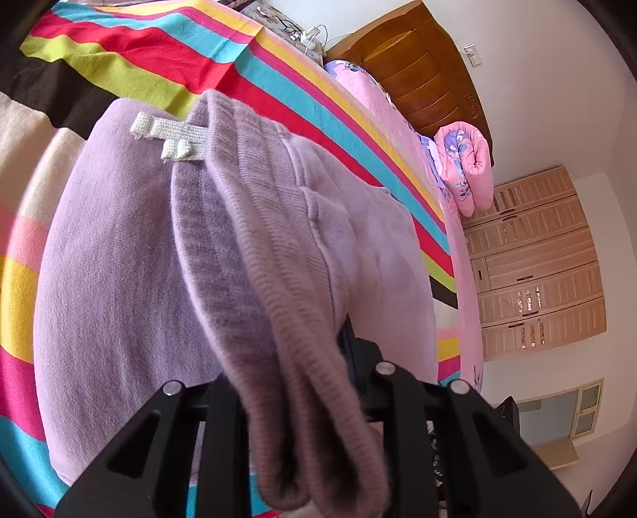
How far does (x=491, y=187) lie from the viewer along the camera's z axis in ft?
4.404

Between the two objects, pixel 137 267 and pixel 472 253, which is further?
pixel 472 253

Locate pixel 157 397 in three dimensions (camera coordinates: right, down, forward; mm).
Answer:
(-52, 44, 58)

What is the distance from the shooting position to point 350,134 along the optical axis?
0.332 m

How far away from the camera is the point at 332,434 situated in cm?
7.1

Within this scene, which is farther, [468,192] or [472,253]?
[472,253]

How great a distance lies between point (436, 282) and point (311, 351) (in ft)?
1.619

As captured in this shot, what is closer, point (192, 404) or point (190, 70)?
point (192, 404)

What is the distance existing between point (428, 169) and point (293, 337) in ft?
4.883

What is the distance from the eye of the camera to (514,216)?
85.21 inches

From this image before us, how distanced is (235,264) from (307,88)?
304 millimetres

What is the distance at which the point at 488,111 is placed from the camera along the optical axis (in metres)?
1.345

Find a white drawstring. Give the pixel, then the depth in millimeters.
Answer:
[171, 138], 98 millimeters

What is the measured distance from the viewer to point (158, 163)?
0.320 feet

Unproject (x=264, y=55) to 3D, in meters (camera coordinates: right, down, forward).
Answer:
(-0.067, -0.265, 0.227)

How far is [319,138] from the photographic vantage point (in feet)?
0.873

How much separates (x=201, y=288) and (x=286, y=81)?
28.9 centimetres

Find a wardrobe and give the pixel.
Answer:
(534, 259)

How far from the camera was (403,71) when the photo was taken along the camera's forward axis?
102.9cm
